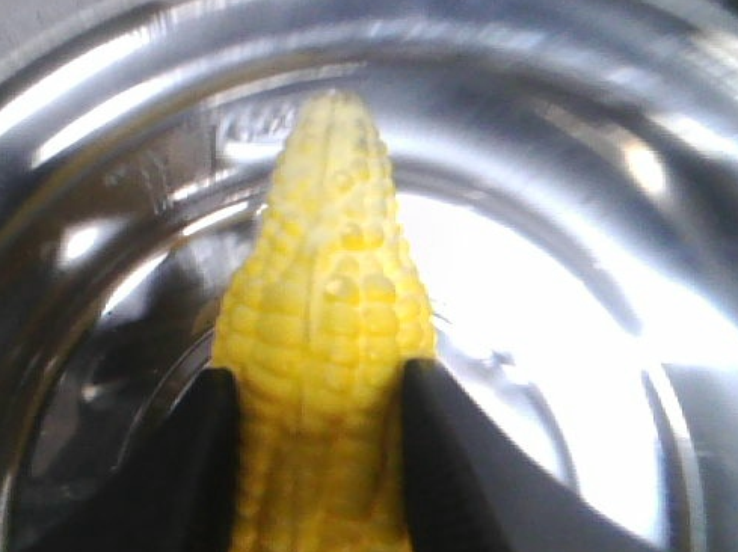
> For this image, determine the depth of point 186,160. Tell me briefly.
It's roughly 0.170 m from the lens.
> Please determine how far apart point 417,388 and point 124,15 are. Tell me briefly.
Somewhere around 0.086 m.
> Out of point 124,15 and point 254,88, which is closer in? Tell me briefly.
Point 124,15 is closer.
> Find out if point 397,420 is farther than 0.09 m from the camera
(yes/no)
Yes.
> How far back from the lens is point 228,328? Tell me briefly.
Estimated at 0.120 m.
